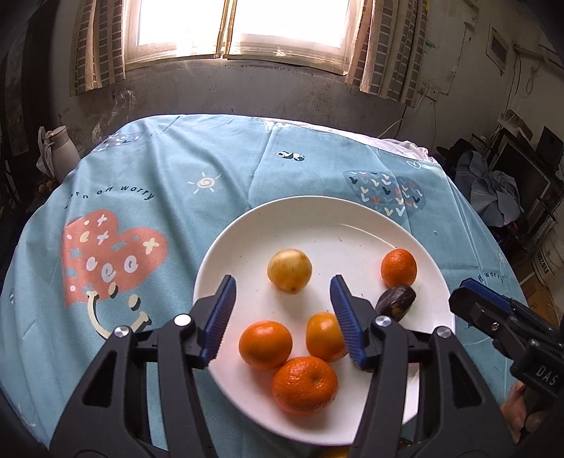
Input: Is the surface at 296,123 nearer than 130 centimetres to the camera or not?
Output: Yes
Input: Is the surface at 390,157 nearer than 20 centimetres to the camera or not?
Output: No
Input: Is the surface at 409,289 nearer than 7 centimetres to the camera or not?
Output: No
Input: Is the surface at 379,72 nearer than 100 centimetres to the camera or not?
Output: Yes
